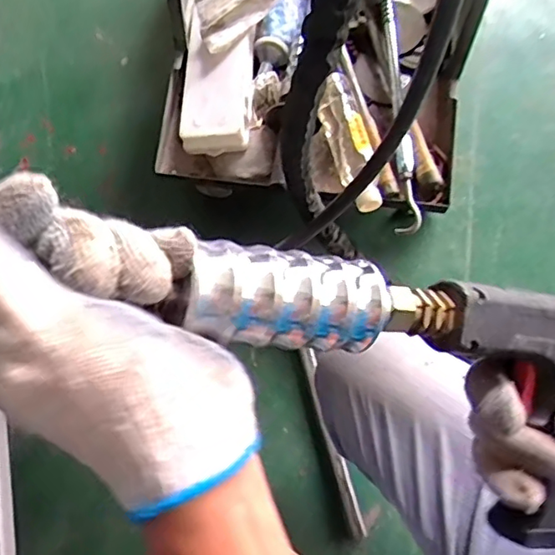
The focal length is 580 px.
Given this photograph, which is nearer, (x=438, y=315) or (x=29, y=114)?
(x=438, y=315)

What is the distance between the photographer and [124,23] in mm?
987

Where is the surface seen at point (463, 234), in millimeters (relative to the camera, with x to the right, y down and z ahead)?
(291, -67, 906)

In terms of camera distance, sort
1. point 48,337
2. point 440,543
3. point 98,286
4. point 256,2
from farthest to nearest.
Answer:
point 256,2 > point 440,543 > point 98,286 > point 48,337

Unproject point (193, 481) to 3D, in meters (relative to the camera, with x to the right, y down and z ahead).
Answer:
(-0.029, 0.071, 0.202)

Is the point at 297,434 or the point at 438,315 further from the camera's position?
the point at 297,434

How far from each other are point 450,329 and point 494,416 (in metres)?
0.05

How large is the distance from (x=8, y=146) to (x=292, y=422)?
0.64 meters

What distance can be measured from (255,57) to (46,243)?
0.70 m

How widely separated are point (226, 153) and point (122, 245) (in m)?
0.60

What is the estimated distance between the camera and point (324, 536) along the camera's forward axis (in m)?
0.80

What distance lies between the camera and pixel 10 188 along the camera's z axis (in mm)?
216

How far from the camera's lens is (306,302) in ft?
0.87

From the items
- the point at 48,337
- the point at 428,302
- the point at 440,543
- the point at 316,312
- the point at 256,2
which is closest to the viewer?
the point at 48,337

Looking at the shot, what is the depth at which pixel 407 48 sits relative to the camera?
87.9 centimetres

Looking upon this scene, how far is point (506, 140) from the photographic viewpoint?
1.02m

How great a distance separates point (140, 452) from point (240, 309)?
0.08 meters

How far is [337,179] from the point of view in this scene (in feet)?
2.68

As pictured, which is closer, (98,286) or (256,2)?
(98,286)

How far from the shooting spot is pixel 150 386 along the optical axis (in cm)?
19.5

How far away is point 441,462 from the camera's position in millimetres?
548

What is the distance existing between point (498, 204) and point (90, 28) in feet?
2.46

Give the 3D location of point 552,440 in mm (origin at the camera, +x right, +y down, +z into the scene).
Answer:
(154, 92, 325)
